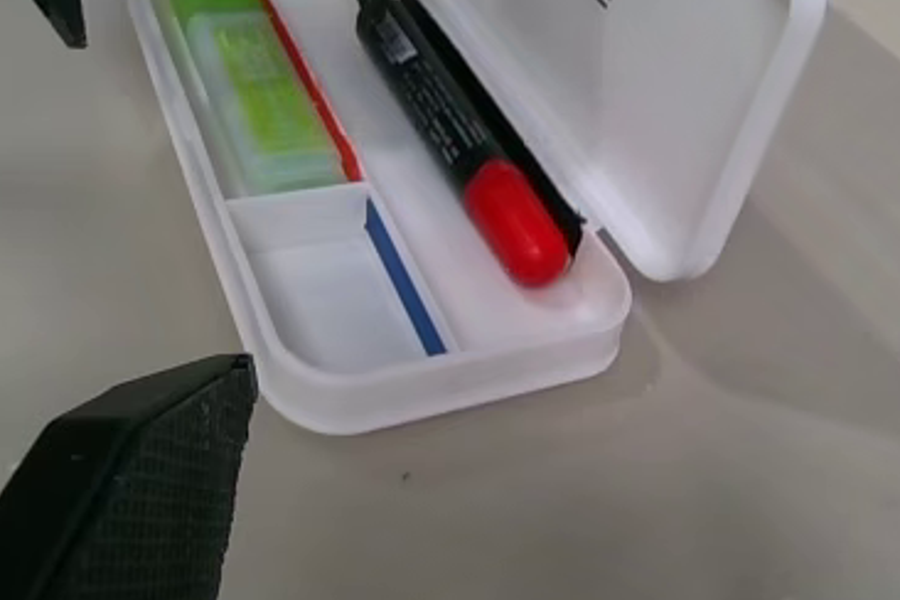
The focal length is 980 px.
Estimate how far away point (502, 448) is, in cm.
20.1
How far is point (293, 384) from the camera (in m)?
0.18
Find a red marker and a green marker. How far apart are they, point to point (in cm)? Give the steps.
Red marker: at (493, 188), depth ≈ 23.2 cm
Green marker: at (281, 143), depth ≈ 23.2 cm
Gap in the image plane ≈ 5.2 cm
Depth gap = 23.2 − 23.2 = 0.0 cm
Distance = √(gap in the image plane² + depth gap²) = √(5.2² + 0.0²) = 5.2 cm
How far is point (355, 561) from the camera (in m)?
0.18
